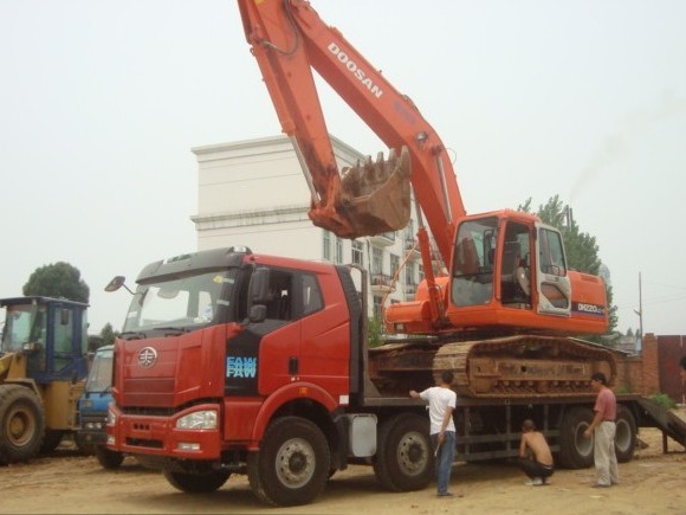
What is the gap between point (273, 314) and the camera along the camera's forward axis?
10471 mm

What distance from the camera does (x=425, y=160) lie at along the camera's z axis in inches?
531

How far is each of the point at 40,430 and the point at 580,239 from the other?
2752cm

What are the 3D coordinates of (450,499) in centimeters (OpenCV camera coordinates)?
(139, 312, 1088)

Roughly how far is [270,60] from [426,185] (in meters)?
3.24

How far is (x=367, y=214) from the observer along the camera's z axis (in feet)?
38.1

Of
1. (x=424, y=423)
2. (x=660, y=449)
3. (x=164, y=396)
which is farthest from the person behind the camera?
(x=660, y=449)

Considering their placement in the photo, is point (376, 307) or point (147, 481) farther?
point (376, 307)

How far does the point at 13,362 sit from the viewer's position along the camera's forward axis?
16412 mm

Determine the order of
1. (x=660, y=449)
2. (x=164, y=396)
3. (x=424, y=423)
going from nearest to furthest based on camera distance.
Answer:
(x=164, y=396) → (x=424, y=423) → (x=660, y=449)

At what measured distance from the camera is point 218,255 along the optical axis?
34.0ft

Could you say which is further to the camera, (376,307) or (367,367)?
(376,307)

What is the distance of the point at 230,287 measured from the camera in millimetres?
10023

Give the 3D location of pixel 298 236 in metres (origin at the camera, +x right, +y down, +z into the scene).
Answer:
(-2.29, -1.10, 43.53)

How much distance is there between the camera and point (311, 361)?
1068 cm

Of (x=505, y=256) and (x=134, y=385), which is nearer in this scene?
(x=134, y=385)

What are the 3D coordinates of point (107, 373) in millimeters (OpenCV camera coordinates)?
(-4375, 2149, 15664)

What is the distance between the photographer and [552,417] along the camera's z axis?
14174mm

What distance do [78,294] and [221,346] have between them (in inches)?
1756

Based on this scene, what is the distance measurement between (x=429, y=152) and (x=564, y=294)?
3.20 meters

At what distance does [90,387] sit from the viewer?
15456 mm

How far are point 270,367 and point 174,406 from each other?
3.98ft

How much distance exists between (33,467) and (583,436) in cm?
974
